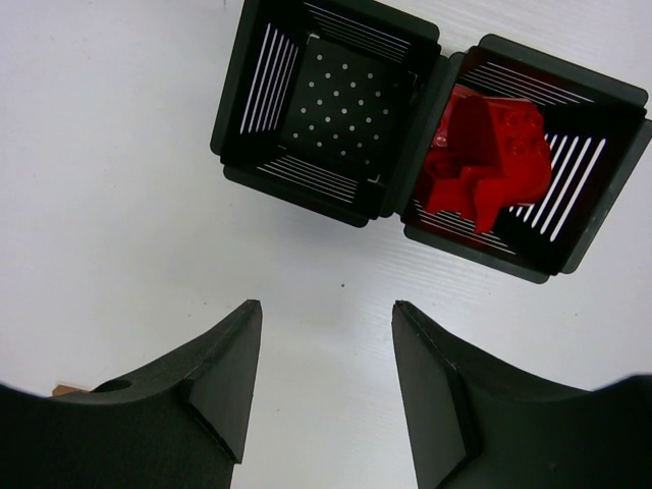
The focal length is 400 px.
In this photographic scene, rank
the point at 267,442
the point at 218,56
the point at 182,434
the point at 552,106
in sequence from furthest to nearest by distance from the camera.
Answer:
1. the point at 267,442
2. the point at 218,56
3. the point at 552,106
4. the point at 182,434

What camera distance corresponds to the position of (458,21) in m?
0.242

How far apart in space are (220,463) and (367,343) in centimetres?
23.4

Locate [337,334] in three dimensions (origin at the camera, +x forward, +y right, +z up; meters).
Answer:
(0.318, 0.003, -0.068)

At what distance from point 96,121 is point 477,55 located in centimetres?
25.9

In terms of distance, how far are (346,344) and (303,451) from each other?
0.392ft

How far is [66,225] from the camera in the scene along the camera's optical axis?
12.28 inches

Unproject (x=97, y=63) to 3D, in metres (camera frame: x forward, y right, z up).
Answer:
(0.271, -0.162, 0.127)

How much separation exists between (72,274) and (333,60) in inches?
10.46

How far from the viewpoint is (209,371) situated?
8.4 cm

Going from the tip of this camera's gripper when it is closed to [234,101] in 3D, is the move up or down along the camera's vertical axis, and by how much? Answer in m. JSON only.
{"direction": "up", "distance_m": 0.085}

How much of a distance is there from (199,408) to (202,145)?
24.0cm

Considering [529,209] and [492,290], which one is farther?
[492,290]

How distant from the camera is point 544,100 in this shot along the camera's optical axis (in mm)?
203

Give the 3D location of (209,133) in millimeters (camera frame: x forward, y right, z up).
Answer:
(279, -87, 81)

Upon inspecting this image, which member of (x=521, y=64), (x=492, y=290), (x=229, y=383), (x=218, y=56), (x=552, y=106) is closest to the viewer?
(x=229, y=383)

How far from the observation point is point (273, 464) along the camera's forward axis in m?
0.367

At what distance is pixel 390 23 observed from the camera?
0.154 meters

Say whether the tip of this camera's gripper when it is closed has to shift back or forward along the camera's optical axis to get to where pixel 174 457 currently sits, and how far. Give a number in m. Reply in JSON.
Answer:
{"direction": "back", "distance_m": 0.083}

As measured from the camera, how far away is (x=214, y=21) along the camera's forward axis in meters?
0.256

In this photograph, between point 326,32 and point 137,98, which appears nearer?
point 326,32

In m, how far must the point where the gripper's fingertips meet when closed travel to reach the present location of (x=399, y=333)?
0.031

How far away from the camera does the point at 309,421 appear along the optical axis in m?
0.348

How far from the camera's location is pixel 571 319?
0.295 m

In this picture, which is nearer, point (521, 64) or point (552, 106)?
point (521, 64)

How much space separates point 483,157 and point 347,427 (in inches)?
9.92

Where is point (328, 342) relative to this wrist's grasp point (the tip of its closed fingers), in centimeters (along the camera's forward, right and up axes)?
(17.2, -0.1, -5.3)
